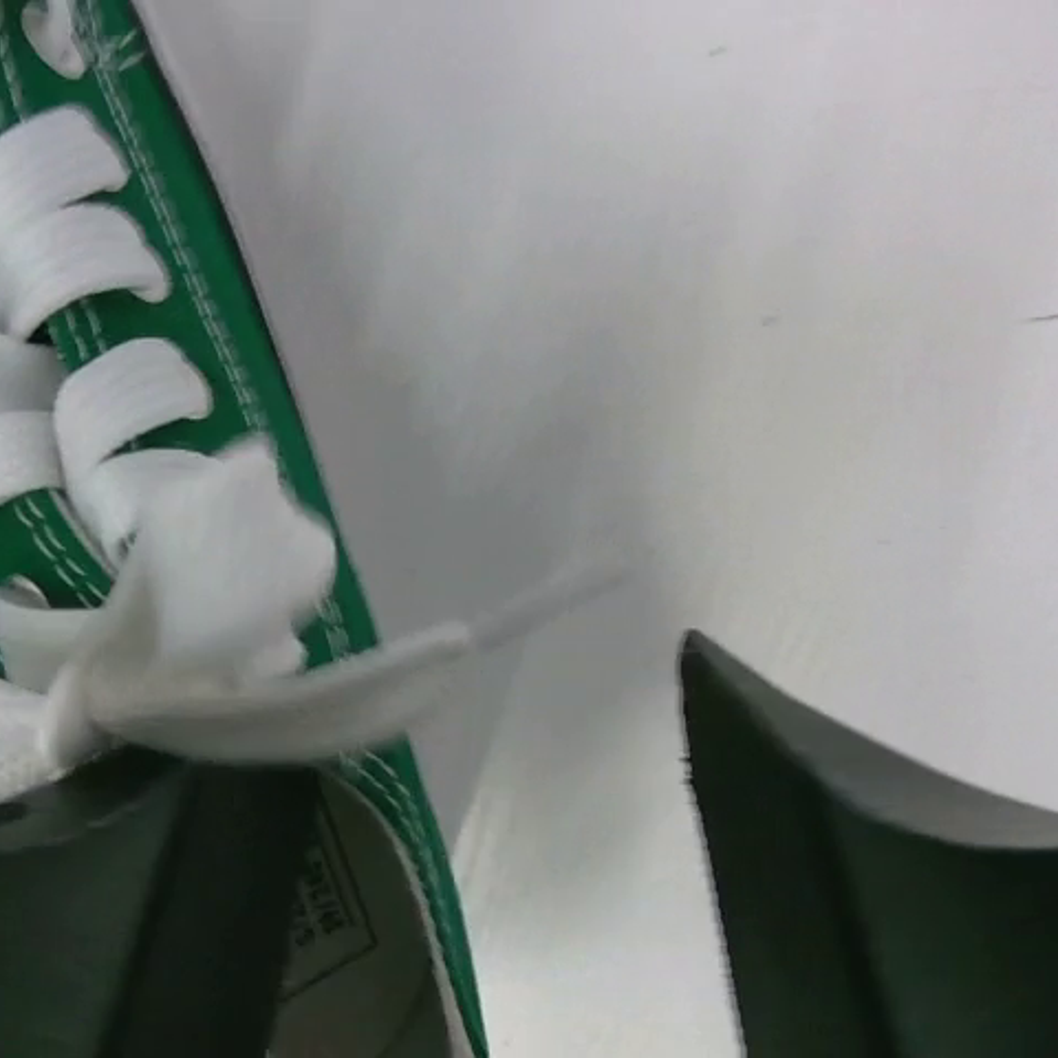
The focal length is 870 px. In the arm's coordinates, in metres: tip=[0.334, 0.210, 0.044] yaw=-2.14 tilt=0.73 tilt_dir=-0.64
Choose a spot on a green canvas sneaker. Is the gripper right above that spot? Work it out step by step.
Green canvas sneaker: at (67, 560)
Spot straight below the gripper: (490, 603)
Gap right in the image ≈ -0.063 m
Gap up in the image ≈ 0.020 m
Image right, in the arm's axes = (cos(yaw), sin(yaw)) = (cos(-2.14), sin(-2.14)) = (-0.539, -0.842)
Image up, in the arm's axes = (-sin(yaw), cos(yaw)) = (0.842, -0.539)
Move = gap right × image right + gap up × image up = -0.063 × (-0.539, -0.842) + 0.020 × (0.842, -0.539) = (0.051, 0.042) m
New position = tip + move = (0.334, 0.210) + (0.051, 0.042) = (0.385, 0.252) m
Length of the move = √(0.051² + 0.042²) = 0.066 m
Lined up (within 0.02 m)? 0.066 ≥ 0.02, so no
